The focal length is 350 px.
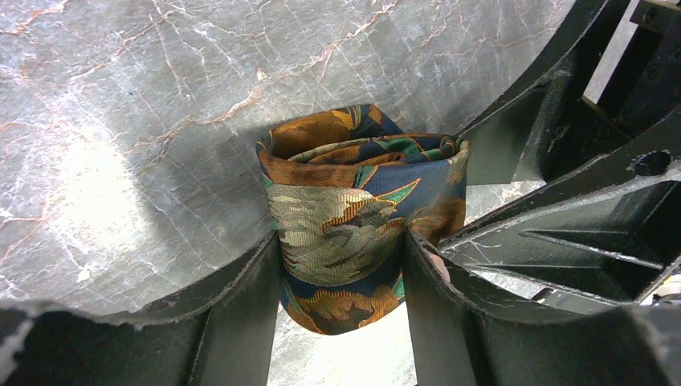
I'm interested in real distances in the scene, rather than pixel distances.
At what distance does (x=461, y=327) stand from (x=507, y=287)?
0.218 metres

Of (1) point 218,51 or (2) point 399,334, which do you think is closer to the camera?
(1) point 218,51

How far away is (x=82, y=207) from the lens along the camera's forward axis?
5.06 inches

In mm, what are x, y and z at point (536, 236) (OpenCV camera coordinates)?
(73, 16, 132)

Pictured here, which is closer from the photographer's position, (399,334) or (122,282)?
(122,282)

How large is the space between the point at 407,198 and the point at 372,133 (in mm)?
57

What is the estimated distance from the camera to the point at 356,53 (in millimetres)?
167

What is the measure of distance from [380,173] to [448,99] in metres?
0.108

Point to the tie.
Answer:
(344, 217)

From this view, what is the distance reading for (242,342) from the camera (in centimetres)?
8.5

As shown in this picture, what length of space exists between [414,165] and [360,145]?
0.026 meters

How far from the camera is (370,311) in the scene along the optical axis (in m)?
0.136

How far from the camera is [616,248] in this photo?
0.425 feet

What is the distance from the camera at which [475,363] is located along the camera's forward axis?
0.204ft

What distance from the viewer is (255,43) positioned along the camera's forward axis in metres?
0.145

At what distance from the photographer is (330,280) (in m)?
0.129

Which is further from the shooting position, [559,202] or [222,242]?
[222,242]

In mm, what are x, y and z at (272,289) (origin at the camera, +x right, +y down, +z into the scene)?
(-25, 33, 120)
